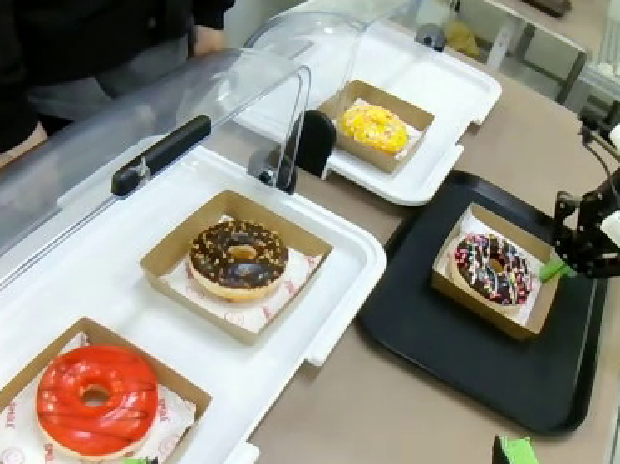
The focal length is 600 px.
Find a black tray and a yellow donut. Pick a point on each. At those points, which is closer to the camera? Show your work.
Black tray: at (536, 381), depth ≈ 58.2 cm
Yellow donut: at (373, 127), depth ≈ 76.6 cm
Compare the depths: 58.2 < 76.6
Closer to the camera: black tray
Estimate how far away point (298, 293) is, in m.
0.57
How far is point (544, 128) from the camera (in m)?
0.95
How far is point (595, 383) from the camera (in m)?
0.60
